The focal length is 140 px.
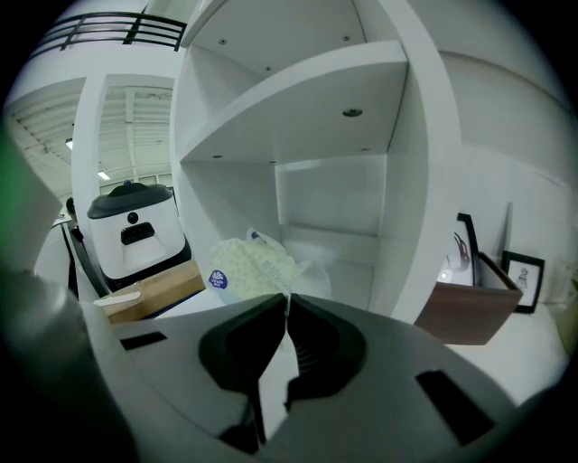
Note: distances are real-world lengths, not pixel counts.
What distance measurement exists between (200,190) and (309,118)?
7.60 inches

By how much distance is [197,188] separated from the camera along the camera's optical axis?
18.9 centimetres

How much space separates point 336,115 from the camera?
8.4cm

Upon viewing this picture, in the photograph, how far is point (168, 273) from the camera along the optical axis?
0.42 m

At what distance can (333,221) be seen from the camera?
1.021 ft

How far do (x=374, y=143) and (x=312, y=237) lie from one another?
0.797 feet

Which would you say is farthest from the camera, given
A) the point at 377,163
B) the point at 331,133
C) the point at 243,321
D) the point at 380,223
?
the point at 380,223

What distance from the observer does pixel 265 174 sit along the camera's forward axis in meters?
0.31

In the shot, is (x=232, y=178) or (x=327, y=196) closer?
(x=232, y=178)

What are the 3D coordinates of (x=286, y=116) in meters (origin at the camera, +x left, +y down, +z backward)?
(0.002, -0.085, -0.086)

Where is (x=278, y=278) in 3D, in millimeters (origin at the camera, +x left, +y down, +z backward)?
(10, 44, -117)

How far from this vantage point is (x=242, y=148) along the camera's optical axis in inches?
6.28

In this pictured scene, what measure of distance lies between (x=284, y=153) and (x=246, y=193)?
0.12m

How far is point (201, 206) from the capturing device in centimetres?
20.0

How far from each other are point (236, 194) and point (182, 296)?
16.48 inches

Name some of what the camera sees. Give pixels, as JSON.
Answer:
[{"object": "high strip-lit ceiling", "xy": [126, 122]}]

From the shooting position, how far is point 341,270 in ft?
0.86

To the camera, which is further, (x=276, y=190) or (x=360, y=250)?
(x=276, y=190)
